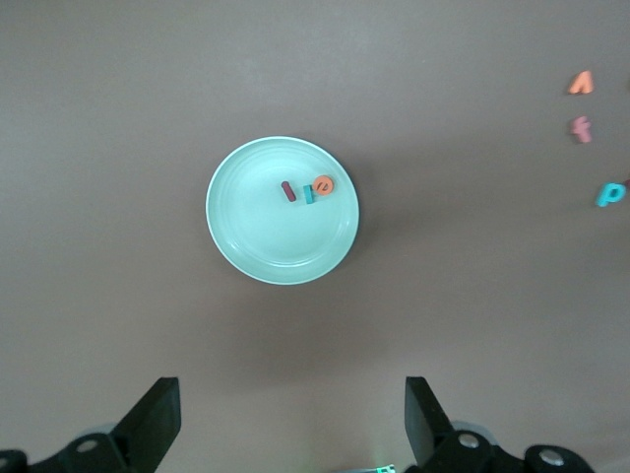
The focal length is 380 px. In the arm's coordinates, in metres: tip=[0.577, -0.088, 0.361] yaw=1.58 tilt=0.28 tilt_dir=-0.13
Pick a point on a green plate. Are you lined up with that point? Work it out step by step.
Green plate: at (283, 241)
Spot straight below the gripper: (320, 191)
Gap right in the picture ≈ -0.053 m
Gap up in the picture ≈ -0.072 m
Picture right, in the arm's axes = (cos(yaw), sin(yaw)) = (cos(1.58), sin(1.58)) = (-0.009, 1.000)
Picture up, in the arm's axes = (-sin(yaw), cos(yaw)) = (-1.000, -0.009)
Move = gap right · picture right + gap up · picture up = -0.053 · (-0.009, 1.000) + (-0.072) · (-1.000, -0.009) = (0.072, -0.052) m
Goal = tip + move = (0.577, -0.088) + (0.072, -0.052) = (0.649, -0.140) m
Distance to move = √(0.072² + (-0.052)²) = 0.089 m
Lined up (within 0.02 m)? 0.089 ≥ 0.02, so no
